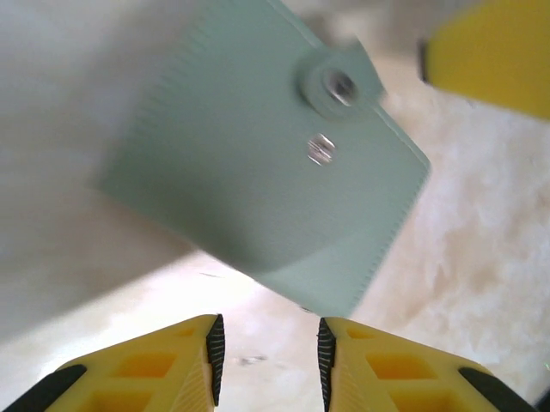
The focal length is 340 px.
i need the depth for the surface at (21, 99)
[a] 15.7 centimetres
[b] 49.9 centimetres
[c] 28.0 centimetres
[d] 8.8 centimetres
Answer:
d
Is the surface at (523, 89) more than 10 centimetres from where the picture was taken?
[a] No
[b] Yes
Answer:
a
How far into the scene is the surface at (61, 32), counting from the camera?
[a] 8.9 centimetres
[b] 38.0 centimetres
[c] 18.4 centimetres
[d] 78.3 centimetres
Answer:
a
Distance, the surface at (468, 18) to the surface at (440, 290)?
[a] 15.1 centimetres
[b] 25.6 centimetres
Answer:
a
Which is nearer to us in this shot, the surface at (440, 290) or the surface at (100, 213)?
[a] the surface at (100, 213)
[b] the surface at (440, 290)
Answer:
a
